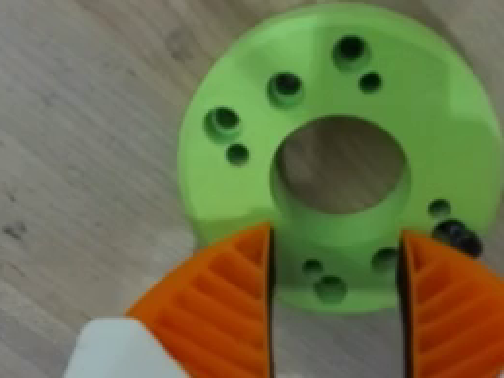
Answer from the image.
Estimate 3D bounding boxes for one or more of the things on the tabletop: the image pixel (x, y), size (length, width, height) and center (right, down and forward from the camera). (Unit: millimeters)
1. green plastic disc: [382, 67]; [71, 71, 42]; [22, -13, 184] mm

